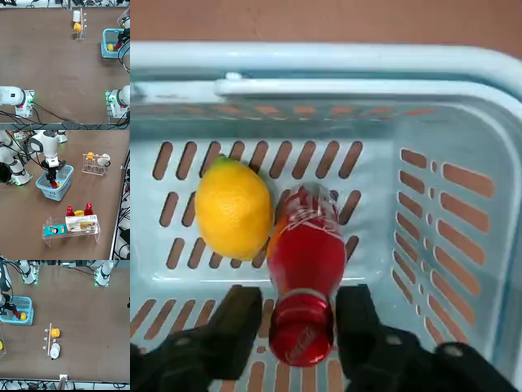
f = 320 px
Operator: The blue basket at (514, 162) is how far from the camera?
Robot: about 0.139 metres
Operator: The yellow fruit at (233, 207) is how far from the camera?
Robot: about 0.247 metres
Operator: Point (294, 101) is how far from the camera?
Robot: about 0.130 metres
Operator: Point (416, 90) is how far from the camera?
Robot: about 0.117 metres
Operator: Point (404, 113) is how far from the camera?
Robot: about 0.172 metres
